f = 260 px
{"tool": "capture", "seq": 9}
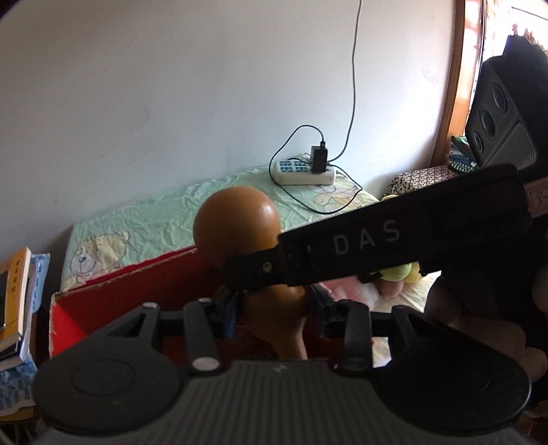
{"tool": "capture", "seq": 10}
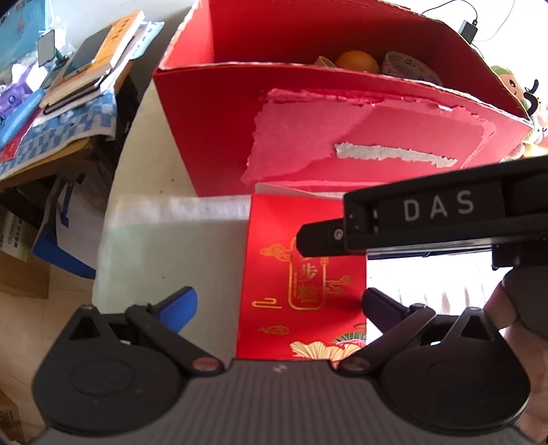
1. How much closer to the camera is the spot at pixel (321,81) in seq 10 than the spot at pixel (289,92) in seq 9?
54.3 centimetres.
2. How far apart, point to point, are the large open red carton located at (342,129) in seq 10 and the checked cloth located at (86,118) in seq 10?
36.5 centimetres.
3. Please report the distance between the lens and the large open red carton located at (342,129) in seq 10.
14.7 centimetres.
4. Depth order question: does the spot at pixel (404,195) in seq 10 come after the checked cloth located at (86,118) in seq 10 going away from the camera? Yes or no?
No.
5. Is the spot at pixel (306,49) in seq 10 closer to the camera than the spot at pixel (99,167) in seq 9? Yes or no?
Yes.
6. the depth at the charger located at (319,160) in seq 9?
62.8 centimetres.
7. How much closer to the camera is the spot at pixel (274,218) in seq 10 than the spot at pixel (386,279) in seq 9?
17.6 centimetres.
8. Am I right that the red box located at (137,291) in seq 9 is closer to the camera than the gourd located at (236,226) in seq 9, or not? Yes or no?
No.
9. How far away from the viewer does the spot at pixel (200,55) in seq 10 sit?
17.8 centimetres.
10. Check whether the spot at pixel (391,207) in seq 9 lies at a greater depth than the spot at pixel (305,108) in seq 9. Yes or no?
No.
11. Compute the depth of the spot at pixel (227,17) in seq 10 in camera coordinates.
20.4 centimetres.
